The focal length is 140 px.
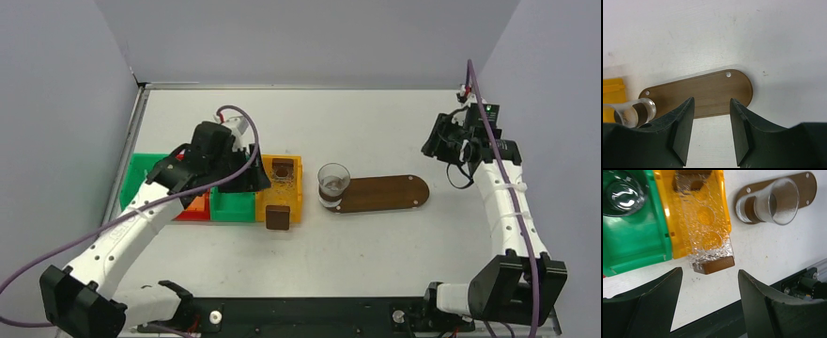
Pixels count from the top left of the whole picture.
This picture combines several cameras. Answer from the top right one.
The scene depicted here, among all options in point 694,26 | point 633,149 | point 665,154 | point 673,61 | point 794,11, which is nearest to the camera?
point 633,149

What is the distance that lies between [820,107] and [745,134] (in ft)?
0.97

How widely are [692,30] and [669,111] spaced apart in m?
0.21

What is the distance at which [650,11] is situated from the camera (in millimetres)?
366

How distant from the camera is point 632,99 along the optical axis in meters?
0.41

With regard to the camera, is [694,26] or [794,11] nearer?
[794,11]

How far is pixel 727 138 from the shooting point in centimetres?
34.9

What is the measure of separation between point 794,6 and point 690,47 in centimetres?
24.5

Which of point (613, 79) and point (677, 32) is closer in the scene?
point (677, 32)

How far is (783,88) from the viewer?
0.992 feet

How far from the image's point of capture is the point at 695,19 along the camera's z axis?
336 mm

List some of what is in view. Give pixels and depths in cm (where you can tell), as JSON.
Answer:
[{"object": "tray", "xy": [708, 91], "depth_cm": 32.0}, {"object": "clear cup", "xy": [636, 110]}]

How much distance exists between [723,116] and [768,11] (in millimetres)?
261

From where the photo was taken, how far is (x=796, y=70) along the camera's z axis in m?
0.29

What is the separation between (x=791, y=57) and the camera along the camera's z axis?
0.957 feet

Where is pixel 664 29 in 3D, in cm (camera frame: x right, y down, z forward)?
(-13.2, -14.3, 36.1)

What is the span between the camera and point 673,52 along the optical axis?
36.1 centimetres

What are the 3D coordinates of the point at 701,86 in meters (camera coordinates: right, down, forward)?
(-0.029, 0.006, 0.322)
